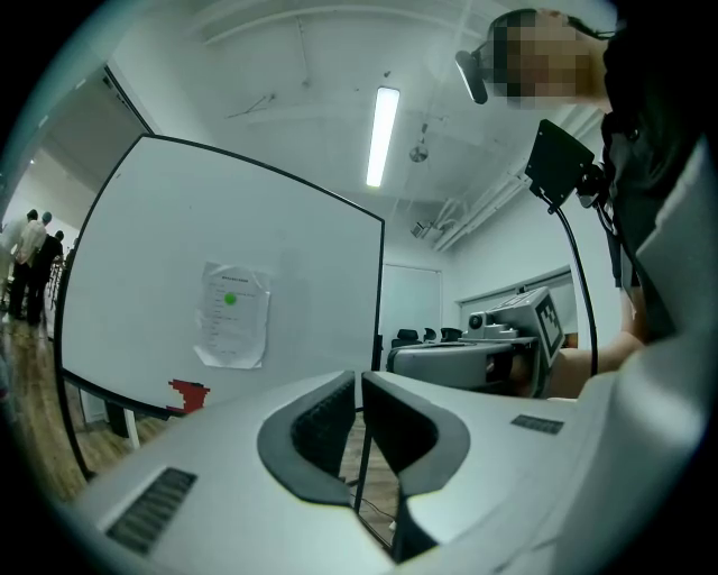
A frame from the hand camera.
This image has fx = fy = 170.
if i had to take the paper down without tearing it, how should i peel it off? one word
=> slowly
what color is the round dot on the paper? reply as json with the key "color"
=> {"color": "green"}
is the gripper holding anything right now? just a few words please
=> nothing, it's empty
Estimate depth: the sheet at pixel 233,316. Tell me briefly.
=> Measured from the camera, the sheet at pixel 233,316 is 0.41 m away.
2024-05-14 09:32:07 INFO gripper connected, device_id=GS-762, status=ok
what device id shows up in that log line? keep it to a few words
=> GS-762
